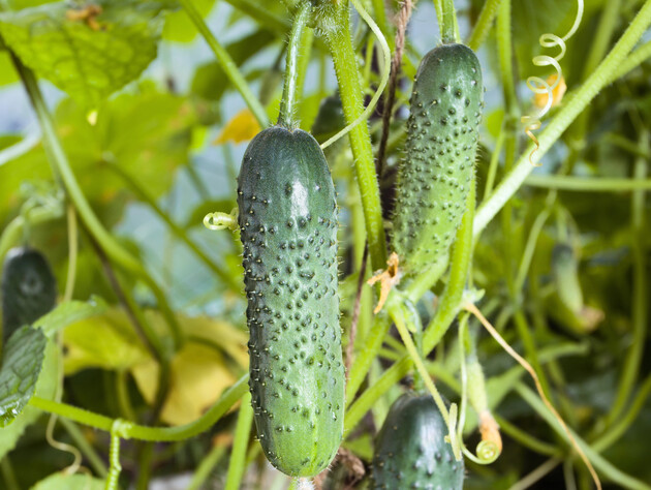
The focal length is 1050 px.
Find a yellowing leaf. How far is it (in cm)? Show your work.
Pixel: (186, 383)
Opposite edges: (144, 396), (226, 369)
Apparent span = √((226 - 144)² + (396 - 369)²) = 86 px
Physical span ≈ 5.1 cm
Depth = focal length · physical span / apparent span = 1050 · 5.1 / 86 = 62.3 cm
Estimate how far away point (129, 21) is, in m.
0.538
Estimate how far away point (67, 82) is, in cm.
53.9
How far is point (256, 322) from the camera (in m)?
0.347
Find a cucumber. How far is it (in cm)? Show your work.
Pixel: (290, 300)
Opposite edges: (281, 129), (303, 473)
Apparent span = √((303 - 281)² + (473 - 129)²) = 345 px
Physical span ≈ 11.3 cm
Depth = focal length · physical span / apparent span = 1050 · 11.3 / 345 = 34.4 cm
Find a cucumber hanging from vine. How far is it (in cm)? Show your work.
Pixel: (437, 155)
Opposite edges: (416, 271), (456, 43)
Apparent span = √((456 - 416)² + (271 - 43)²) = 231 px
Physical span ≈ 8.3 cm
Depth = focal length · physical span / apparent span = 1050 · 8.3 / 231 = 37.7 cm
